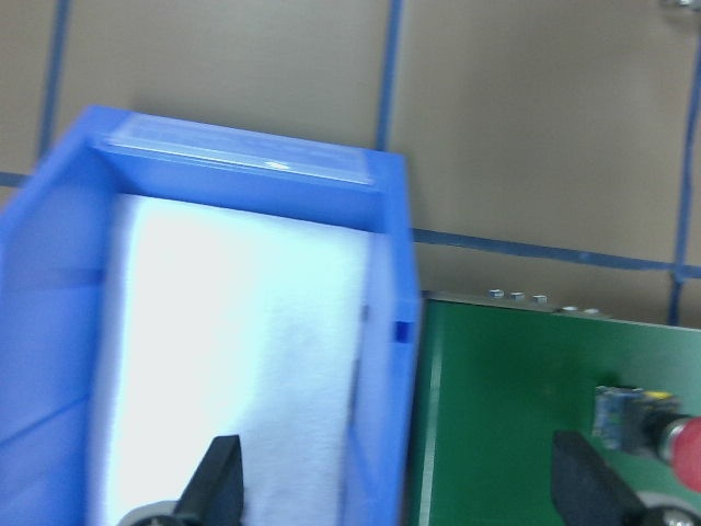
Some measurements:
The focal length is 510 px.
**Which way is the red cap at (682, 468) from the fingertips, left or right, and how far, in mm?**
Something like 152 mm right.

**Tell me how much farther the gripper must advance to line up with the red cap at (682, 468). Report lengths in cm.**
8.8 cm along the approach axis.

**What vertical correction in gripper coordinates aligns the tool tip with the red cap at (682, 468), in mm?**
It's 55 mm down.

